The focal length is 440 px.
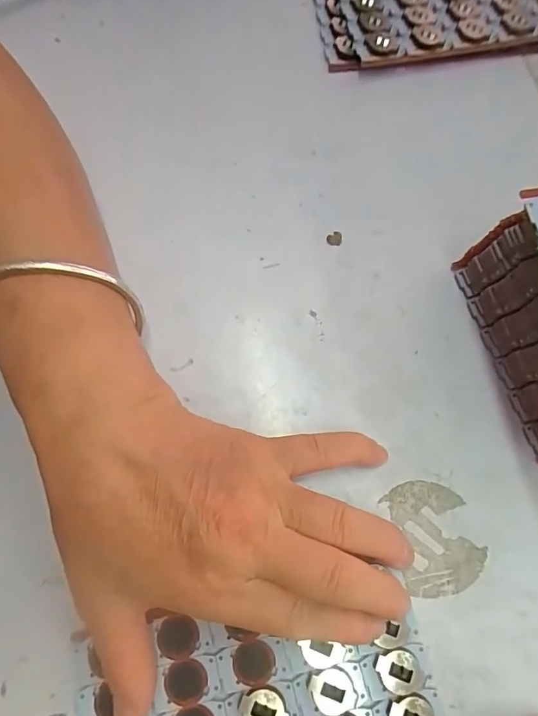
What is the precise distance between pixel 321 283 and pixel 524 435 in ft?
0.432

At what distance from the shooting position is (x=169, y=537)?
0.151m

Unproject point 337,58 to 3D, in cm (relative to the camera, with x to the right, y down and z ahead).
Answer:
(4.5, -19.2, 31.2)

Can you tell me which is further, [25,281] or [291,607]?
[25,281]

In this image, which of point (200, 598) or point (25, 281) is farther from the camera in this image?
point (25, 281)

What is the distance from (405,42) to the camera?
30.5 centimetres

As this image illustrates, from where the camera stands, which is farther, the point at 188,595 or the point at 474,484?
the point at 474,484

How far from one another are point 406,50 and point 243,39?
0.181m

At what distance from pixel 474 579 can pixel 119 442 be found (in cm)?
16.9

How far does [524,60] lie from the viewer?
0.307 meters

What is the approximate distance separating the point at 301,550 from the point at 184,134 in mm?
484

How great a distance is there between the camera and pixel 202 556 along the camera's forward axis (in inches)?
5.82

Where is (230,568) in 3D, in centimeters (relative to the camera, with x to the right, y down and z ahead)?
(-1.4, 7.6, 14.8)

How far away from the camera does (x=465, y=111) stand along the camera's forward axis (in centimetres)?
29.1

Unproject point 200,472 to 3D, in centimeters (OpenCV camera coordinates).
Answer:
(-2.6, 4.5, 16.5)

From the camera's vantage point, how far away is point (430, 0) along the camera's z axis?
1.040 ft

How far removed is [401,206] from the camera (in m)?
0.270

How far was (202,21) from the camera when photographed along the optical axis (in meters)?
0.406

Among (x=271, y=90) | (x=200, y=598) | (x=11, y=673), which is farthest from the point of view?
(x=271, y=90)

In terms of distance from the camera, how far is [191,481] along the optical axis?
0.161 metres

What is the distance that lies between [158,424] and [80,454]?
0.030 metres

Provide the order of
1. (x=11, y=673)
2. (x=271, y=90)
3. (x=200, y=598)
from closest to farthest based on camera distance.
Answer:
(x=200, y=598), (x=11, y=673), (x=271, y=90)
